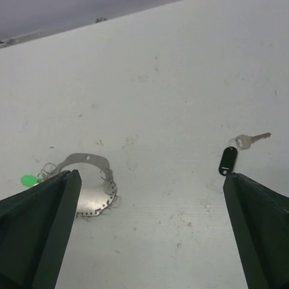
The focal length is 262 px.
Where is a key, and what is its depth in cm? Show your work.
Pixel: (244, 142)
Opposite edges: (236, 143), (270, 135)
Size in the image = √((270 - 236)² + (143 - 135)²) = 35 px
Real size ≈ 5.2 cm
Depth = focal length · real size / size in the image = 262 · 5.2 / 35 = 38.9 cm
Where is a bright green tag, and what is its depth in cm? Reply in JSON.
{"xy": [29, 179], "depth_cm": 55.5}
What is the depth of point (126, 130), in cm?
50.9
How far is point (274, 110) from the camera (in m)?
0.413
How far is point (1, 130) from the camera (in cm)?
66.1
